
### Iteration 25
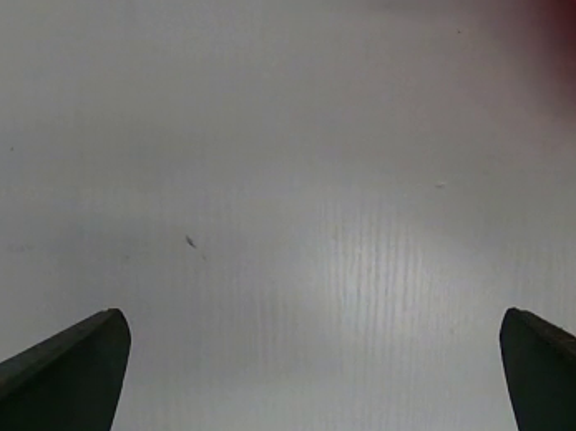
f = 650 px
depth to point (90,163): 33 cm

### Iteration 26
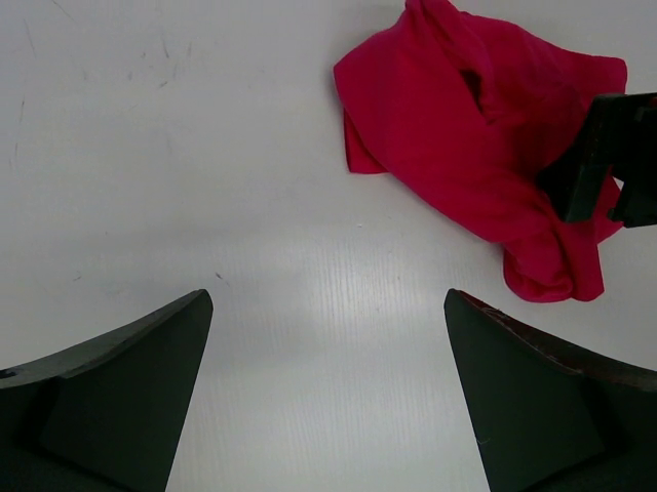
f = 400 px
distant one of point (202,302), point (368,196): Point (368,196)
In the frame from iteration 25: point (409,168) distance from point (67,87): 18 cm
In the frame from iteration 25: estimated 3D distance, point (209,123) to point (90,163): 6 cm

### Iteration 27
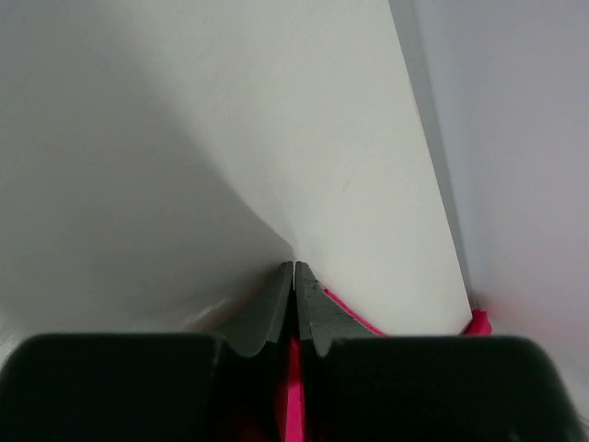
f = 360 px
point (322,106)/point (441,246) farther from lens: Point (441,246)
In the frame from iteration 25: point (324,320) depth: 34 cm
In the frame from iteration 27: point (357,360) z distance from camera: 3 cm
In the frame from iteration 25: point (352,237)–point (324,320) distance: 5 cm
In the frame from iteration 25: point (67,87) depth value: 33 cm
